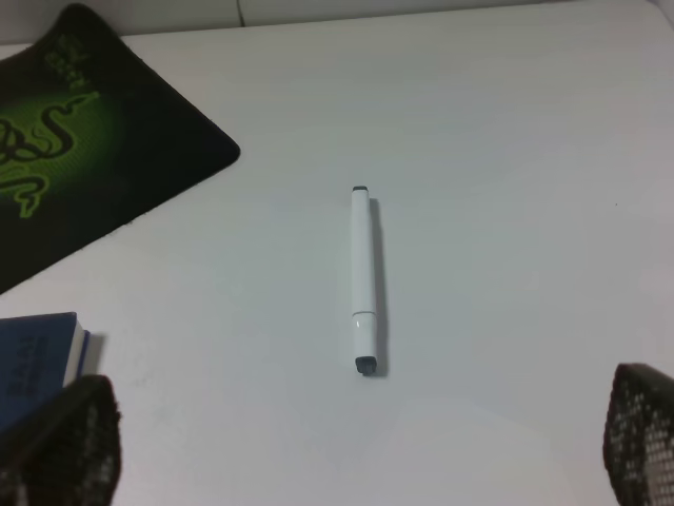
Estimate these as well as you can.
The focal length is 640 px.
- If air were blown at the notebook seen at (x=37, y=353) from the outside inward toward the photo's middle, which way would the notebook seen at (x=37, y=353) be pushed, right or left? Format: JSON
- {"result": "right"}
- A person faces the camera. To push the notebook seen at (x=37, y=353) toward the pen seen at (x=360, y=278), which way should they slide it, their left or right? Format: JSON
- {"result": "left"}
